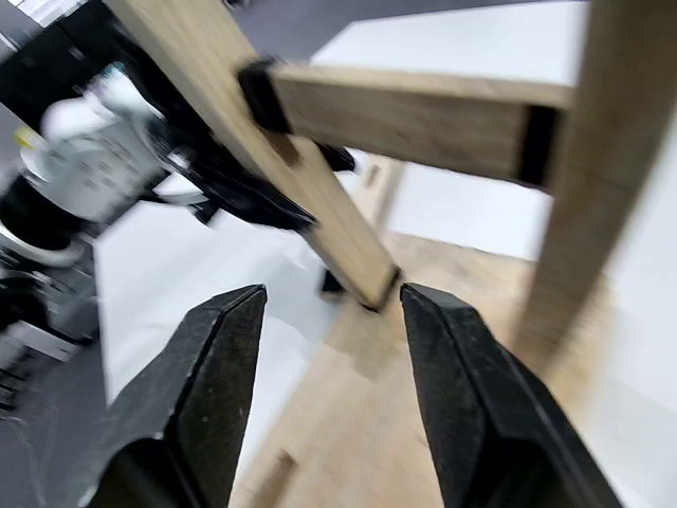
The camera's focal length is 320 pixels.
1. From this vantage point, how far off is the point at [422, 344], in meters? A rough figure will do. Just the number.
0.08
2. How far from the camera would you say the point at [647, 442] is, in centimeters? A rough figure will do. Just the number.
14
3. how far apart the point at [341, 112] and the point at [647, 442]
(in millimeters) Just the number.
191
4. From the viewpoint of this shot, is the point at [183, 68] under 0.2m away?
yep
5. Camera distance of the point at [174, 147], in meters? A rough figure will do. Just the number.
0.19
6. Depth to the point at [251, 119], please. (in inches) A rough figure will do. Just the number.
6
